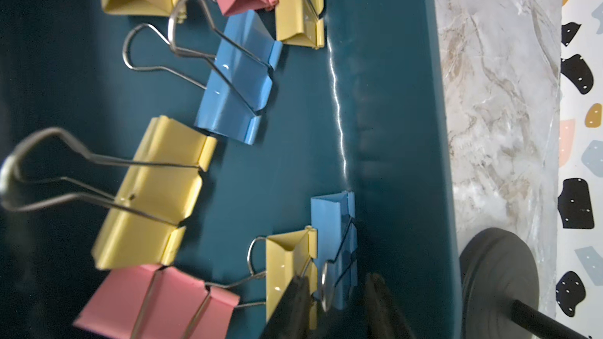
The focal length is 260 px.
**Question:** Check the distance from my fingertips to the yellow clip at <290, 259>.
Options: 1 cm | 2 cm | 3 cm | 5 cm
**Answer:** 3 cm

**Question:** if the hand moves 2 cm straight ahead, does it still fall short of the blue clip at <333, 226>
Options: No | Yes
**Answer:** Yes

